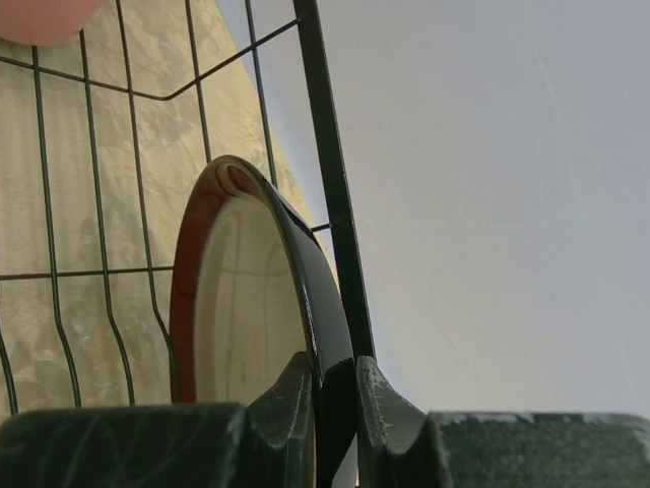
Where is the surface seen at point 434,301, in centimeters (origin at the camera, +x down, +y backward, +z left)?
(5.8, -44.0, -11.1)

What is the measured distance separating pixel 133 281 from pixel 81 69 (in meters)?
0.143

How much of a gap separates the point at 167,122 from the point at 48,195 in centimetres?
10.7

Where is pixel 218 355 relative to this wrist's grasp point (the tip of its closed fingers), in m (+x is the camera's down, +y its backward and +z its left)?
(0.017, -0.073, 0.057)

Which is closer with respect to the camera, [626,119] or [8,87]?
[8,87]

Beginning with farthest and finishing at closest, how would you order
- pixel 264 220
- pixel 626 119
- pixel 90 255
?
pixel 626 119 > pixel 90 255 > pixel 264 220

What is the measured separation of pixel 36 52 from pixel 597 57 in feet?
1.192

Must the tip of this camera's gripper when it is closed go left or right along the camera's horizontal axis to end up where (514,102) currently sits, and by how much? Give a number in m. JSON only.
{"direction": "right", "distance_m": 0.142}

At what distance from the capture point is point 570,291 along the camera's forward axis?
0.366 m

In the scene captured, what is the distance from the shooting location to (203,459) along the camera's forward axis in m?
0.032

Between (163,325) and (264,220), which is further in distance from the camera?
(163,325)

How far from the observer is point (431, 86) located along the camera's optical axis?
362 mm

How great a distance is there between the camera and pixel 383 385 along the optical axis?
105 mm

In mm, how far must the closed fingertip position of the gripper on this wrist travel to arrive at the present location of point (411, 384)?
381

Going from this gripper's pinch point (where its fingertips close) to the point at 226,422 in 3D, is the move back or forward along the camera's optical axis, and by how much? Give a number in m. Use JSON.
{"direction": "back", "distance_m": 0.110}

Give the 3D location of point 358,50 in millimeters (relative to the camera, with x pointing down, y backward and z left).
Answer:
(-167, -380, -29)

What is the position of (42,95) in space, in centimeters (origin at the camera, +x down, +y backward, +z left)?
(-9.0, -27.3, 17.1)

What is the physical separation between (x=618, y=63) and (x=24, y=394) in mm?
415

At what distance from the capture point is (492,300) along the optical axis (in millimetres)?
407

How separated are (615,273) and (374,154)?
0.228 metres

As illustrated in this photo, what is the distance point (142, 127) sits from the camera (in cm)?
32.2

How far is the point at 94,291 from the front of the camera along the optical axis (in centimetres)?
27.3

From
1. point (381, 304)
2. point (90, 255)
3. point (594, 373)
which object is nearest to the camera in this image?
point (90, 255)

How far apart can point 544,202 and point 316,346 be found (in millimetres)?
304

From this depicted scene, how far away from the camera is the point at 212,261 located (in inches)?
8.72

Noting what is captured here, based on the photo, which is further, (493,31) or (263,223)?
(493,31)

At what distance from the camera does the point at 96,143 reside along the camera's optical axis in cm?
29.3
